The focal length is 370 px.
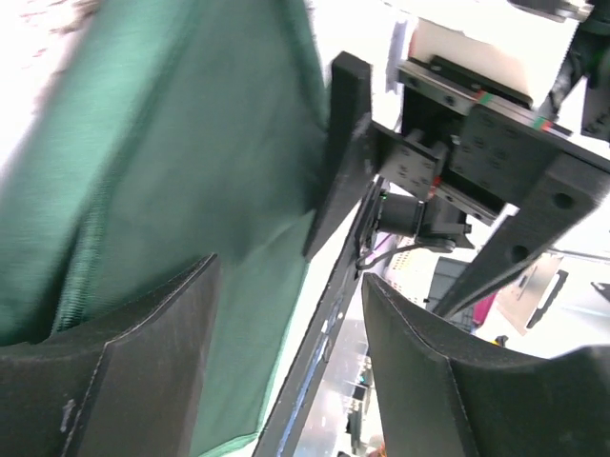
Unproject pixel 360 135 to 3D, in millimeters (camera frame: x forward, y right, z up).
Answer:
(198, 28, 52)

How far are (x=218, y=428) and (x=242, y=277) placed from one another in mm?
94

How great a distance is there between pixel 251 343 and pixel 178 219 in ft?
0.396

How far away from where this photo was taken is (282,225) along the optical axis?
0.247 metres

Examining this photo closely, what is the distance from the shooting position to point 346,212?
0.244 meters

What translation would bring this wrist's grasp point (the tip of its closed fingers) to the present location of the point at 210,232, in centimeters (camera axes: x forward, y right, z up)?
(2.2, -3.8, 1.9)

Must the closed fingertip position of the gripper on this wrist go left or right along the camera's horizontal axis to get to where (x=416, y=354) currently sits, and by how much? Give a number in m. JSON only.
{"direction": "right", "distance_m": 0.028}

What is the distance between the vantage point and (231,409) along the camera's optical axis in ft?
0.758

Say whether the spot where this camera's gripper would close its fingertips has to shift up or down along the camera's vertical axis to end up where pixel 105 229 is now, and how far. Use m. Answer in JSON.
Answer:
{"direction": "up", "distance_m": 0.020}

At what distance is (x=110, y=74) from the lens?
0.105 meters

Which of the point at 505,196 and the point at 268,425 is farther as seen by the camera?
the point at 268,425

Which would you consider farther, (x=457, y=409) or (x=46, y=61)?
(x=46, y=61)

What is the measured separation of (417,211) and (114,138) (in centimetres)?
48.3

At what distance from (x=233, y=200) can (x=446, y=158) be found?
0.399ft

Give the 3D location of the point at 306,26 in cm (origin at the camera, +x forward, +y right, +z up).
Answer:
(21.1, -0.1, 11.8)

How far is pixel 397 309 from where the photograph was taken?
3.92 inches

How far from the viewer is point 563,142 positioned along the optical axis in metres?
0.137

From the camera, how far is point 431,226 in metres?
0.517

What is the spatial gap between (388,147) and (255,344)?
0.152 meters

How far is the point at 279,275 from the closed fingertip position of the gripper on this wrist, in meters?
0.114

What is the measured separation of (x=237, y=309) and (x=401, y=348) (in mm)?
144

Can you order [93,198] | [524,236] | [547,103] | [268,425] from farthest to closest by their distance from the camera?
[268,425] > [547,103] > [524,236] > [93,198]

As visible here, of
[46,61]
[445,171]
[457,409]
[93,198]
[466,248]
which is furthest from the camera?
[466,248]

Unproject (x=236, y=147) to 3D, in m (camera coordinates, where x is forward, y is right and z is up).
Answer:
(0.177, -0.033, 0.041)

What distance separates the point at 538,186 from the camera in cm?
14.0

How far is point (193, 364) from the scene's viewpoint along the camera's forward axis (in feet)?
0.367

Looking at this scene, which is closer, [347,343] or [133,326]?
[133,326]
